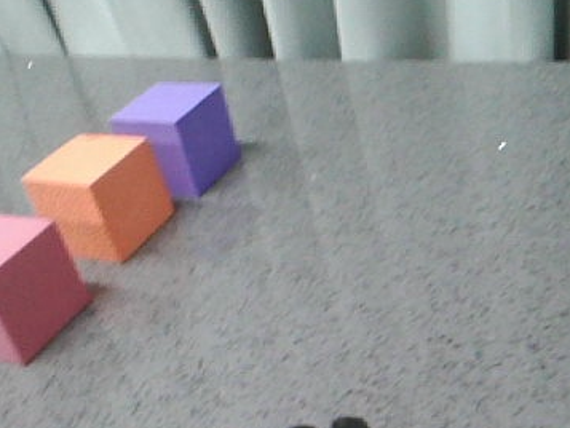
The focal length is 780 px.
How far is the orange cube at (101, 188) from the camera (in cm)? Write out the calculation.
Actual span ≈ 8.4 cm
Edge pixels: (66, 144), (143, 242)
Span in pixels = √((143 - 66)² + (242 - 144)²) = 125 px
Depth = focal length · actual span / span in pixels = 780 · 8.4 / 125 = 52.4 cm
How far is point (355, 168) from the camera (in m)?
0.554
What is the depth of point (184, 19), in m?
0.801
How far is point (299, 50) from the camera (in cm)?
77.5
